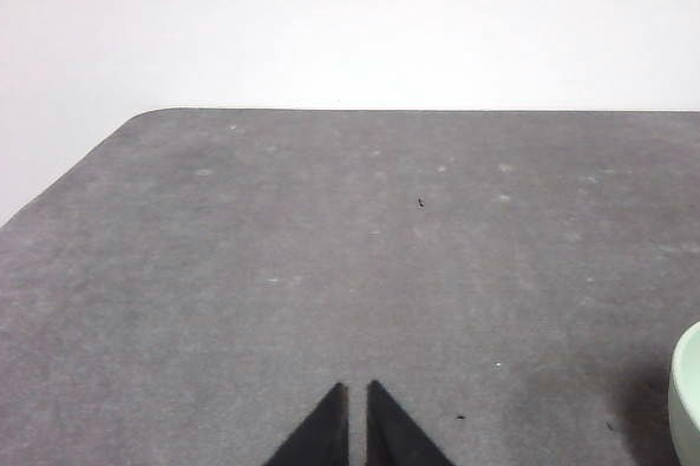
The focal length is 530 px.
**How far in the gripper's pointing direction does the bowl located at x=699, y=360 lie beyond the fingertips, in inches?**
4.2 in more.

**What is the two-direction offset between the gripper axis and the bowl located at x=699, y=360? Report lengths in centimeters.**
It's 15.2 cm right and 5.2 cm down in the gripper's frame.

